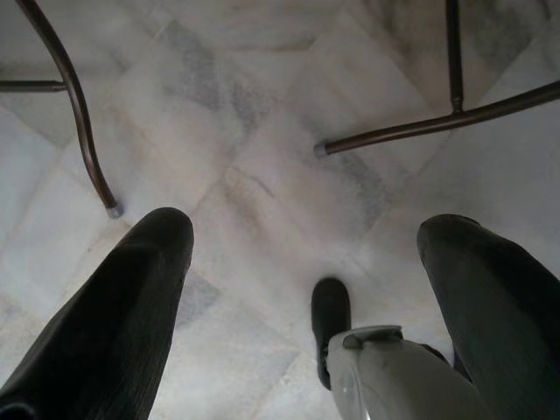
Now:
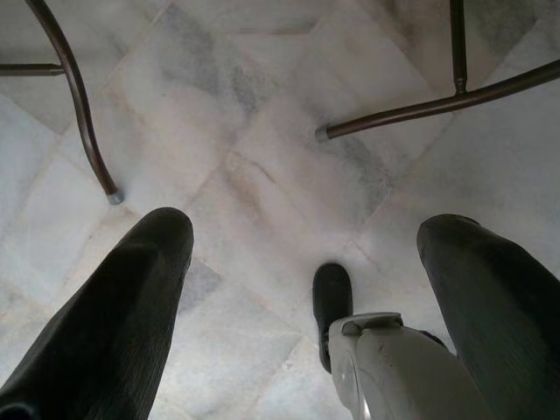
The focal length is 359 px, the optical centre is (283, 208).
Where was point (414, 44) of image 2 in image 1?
[411, 61]
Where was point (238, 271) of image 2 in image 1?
[236, 286]
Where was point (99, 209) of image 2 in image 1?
[98, 223]
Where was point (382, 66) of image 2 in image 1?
[380, 82]
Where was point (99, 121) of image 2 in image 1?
[99, 135]
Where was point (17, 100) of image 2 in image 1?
[19, 114]
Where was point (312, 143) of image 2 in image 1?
[311, 158]
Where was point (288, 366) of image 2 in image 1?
[285, 381]
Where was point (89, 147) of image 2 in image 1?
[89, 161]
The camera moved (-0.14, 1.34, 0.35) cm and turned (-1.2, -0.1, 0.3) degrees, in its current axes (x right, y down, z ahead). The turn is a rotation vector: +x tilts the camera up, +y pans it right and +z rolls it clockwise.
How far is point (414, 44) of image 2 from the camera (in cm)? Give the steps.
Match in image 1: (411, 61)
Lens distortion: small
Without the rotation = (411, 61) rotated by (1.2, 0.1, -0.3) degrees = (412, 51)
Parallax in y = 51 - 44 = 7 px, too small to triangulate
Depth by eye ≈ 64.9 cm
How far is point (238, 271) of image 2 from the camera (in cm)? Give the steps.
Match in image 1: (236, 286)
Lens distortion: small
Without the rotation = (236, 286) rotated by (1.2, 0.1, -0.3) degrees = (237, 278)
Parallax in y = 278 - 271 = 7 px, too small to triangulate
Depth by eye ≈ 64.0 cm
